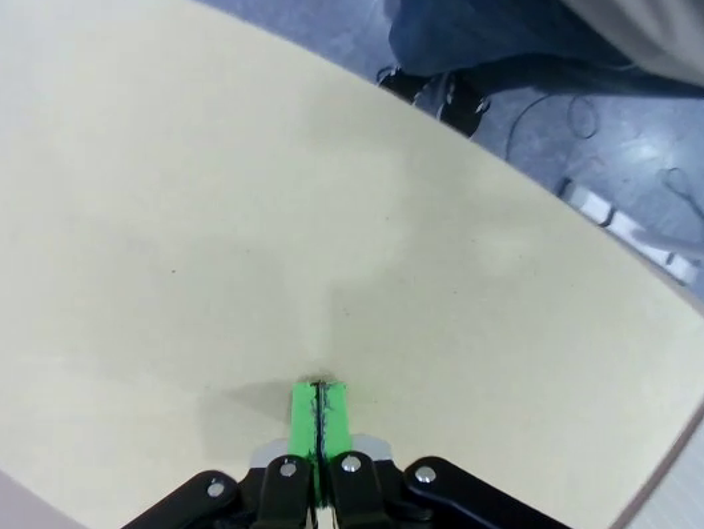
For this image, is pixel (200, 269) less than 10 cm away from the camera?
No
I want to know how far pixel (348, 479) is from pixel (112, 21). Use centimeters.
15.2 cm
Given pixel (348, 479) and pixel (112, 21), return the one closer to the camera.
Pixel (348, 479)
What's the depth of pixel (325, 327) in this frame in centimeters?
15.4 cm
What is the true 3D distance from pixel (20, 287) to pixel (39, 407) in centimeters?
5.0 cm
